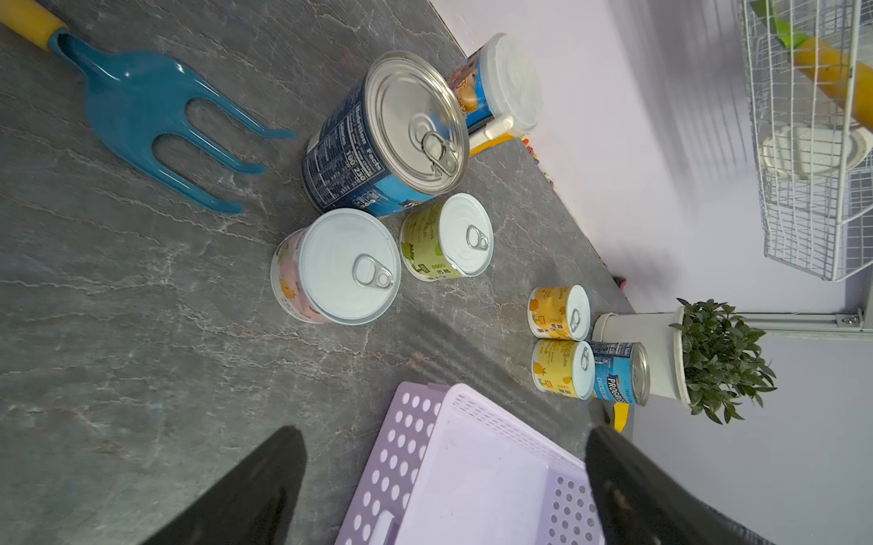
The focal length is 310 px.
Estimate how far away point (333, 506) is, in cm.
24.6
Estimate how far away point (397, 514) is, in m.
0.204
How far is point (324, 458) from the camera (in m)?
0.245
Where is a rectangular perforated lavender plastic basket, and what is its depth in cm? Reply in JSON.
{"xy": [465, 478], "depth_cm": 34.4}
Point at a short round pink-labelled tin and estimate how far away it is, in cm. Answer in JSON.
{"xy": [334, 271], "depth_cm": 20.1}
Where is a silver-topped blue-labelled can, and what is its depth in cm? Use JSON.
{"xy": [386, 156], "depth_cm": 17.8}
